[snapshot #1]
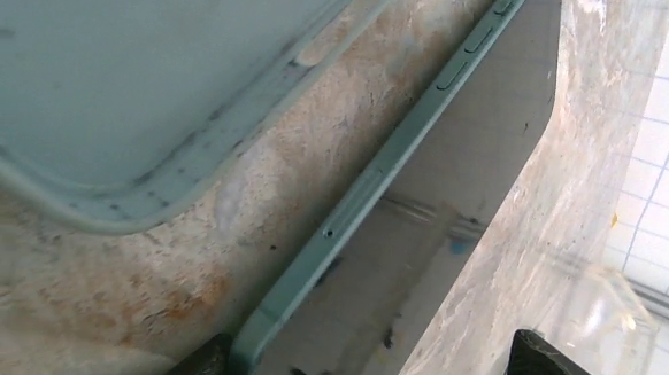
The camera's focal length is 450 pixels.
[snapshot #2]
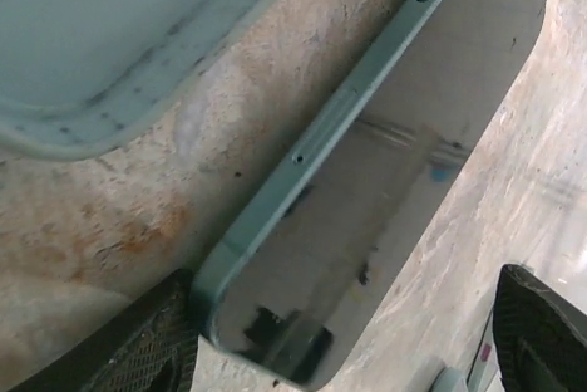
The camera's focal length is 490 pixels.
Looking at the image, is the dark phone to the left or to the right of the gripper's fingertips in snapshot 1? right
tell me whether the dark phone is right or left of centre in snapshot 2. right
